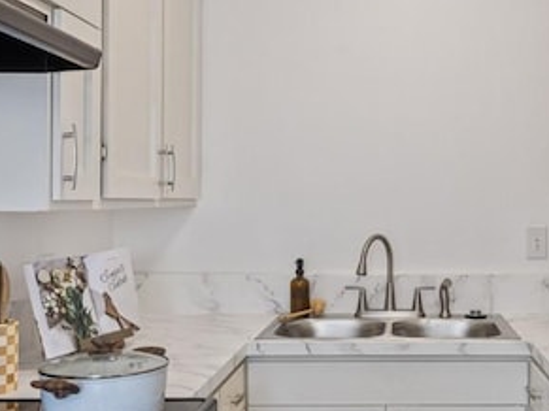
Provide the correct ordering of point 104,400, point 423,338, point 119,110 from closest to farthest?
1. point 104,400
2. point 119,110
3. point 423,338

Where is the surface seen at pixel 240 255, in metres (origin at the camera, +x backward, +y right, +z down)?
(-3.12, -0.12, 0.19)

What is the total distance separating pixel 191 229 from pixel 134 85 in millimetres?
933

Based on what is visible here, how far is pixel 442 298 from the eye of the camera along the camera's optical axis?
2934 millimetres

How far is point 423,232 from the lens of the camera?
118 inches

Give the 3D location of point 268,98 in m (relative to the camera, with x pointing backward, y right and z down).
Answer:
(-3.10, -0.02, -0.40)

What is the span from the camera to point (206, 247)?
3.14 metres

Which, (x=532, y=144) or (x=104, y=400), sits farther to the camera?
(x=532, y=144)

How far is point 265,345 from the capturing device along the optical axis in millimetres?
2502

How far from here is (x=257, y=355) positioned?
8.22 ft

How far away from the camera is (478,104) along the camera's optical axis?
2.98 m

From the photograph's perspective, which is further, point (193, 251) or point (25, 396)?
point (193, 251)

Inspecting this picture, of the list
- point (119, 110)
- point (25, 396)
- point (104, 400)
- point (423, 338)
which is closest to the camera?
point (104, 400)

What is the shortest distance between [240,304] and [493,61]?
132cm

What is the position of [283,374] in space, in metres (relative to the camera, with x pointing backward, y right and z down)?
(-2.52, 0.03, 0.52)

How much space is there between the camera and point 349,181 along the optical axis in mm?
3057

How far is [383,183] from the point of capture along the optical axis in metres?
3.04

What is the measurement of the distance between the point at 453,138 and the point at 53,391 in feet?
6.28

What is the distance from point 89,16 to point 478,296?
172 centimetres

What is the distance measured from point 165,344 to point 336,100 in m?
1.13

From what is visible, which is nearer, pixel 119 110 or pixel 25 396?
pixel 25 396

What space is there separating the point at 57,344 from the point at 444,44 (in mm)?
1769

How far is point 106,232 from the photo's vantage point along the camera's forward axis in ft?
10.1
